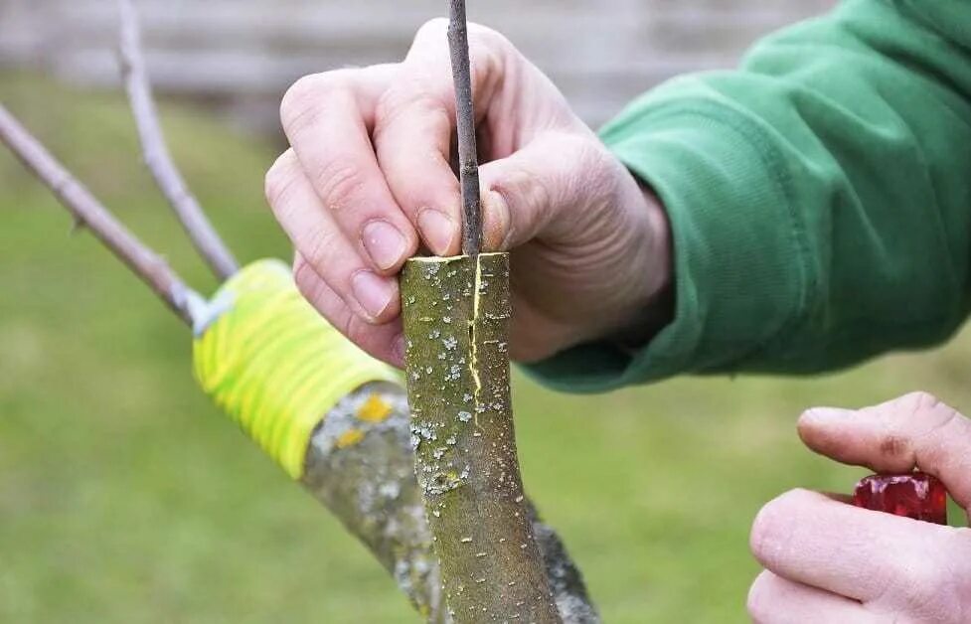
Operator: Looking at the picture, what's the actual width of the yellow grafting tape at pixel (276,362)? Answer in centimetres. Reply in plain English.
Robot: Around 4.5 centimetres across.
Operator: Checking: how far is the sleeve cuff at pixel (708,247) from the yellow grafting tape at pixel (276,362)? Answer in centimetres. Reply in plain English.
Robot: 17.3 centimetres or so.
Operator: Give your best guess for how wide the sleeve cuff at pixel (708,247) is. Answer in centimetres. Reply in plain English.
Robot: Around 9.9 centimetres, I'd say.
